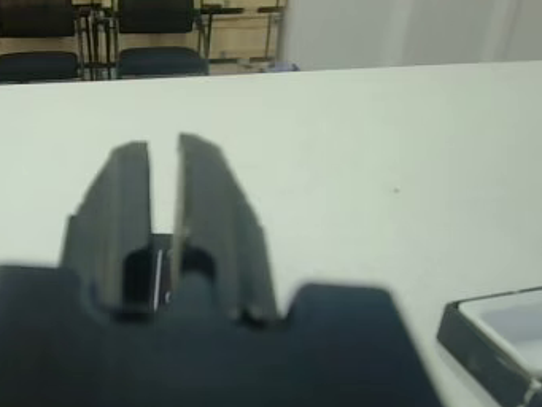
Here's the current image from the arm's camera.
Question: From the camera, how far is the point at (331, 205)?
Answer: Somewhere near 35.9 centimetres.

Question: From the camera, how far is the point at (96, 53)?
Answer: Somewhere near 255.5 centimetres.

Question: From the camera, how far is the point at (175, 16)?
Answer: Somewhere near 261.2 centimetres.

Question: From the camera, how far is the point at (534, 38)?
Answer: Somewhere near 260.5 centimetres.

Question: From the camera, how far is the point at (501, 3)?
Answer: Somewhere near 268.4 centimetres.

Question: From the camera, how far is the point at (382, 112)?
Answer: Somewhere near 57.9 centimetres.

